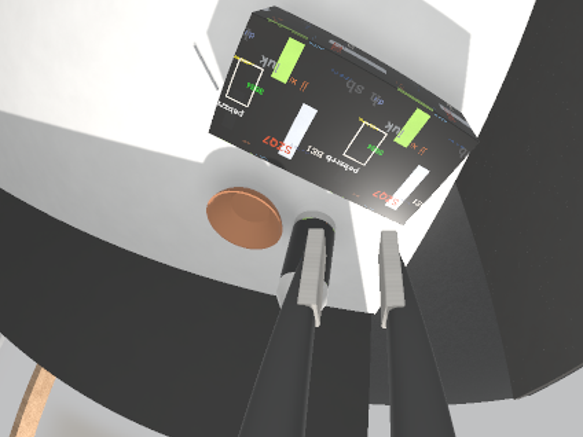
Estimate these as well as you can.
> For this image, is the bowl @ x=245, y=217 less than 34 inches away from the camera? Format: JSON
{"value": true}
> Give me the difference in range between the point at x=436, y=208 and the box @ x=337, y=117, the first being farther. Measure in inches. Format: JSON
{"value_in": 5.3}
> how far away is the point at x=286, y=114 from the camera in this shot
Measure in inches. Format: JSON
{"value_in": 10.8}
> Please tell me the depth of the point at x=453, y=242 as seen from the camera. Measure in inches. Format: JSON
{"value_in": 51.9}
